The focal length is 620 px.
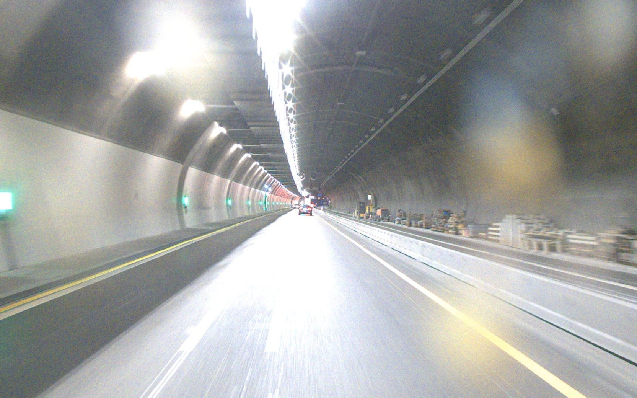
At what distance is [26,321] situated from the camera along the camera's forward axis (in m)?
7.70

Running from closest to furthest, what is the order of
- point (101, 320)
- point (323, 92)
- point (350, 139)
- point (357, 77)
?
point (101, 320) → point (357, 77) → point (323, 92) → point (350, 139)

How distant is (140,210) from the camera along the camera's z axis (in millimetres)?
22937

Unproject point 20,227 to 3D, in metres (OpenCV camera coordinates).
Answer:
(-6.27, 0.58, 12.95)

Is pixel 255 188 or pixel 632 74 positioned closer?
pixel 632 74

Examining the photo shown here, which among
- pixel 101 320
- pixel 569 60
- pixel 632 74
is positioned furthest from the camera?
pixel 569 60

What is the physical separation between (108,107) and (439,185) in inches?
1358

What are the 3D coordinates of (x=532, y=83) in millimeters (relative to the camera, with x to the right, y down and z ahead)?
(7894, -4071, 22880)

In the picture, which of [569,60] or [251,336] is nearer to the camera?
[251,336]

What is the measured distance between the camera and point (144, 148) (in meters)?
22.0

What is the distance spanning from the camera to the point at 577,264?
1808 cm

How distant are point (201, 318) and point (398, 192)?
61018mm

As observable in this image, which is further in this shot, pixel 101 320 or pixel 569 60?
pixel 569 60

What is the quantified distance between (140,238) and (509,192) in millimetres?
19389

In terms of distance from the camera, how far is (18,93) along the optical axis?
39.5 feet

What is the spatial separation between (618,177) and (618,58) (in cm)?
515

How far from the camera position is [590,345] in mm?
7006

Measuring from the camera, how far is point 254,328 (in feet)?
24.9

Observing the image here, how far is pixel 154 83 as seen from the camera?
18.7 m

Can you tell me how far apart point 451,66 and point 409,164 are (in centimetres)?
2724

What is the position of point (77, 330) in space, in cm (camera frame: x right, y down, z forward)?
(-286, 148, 729)

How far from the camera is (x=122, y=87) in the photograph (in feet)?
55.0

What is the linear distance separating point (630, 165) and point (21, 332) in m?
19.1
